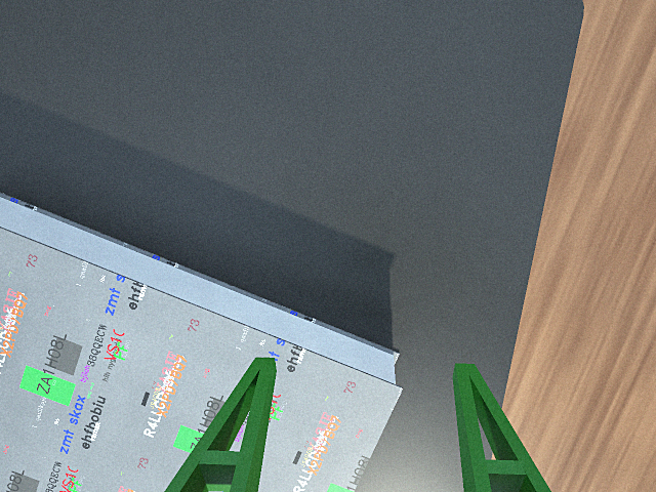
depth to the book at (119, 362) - 192 millimeters
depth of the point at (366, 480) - 229 millimeters
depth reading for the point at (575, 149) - 193 millimeters
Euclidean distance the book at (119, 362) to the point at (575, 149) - 182 millimeters
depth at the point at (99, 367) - 193 millimeters
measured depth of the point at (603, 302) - 204 millimeters
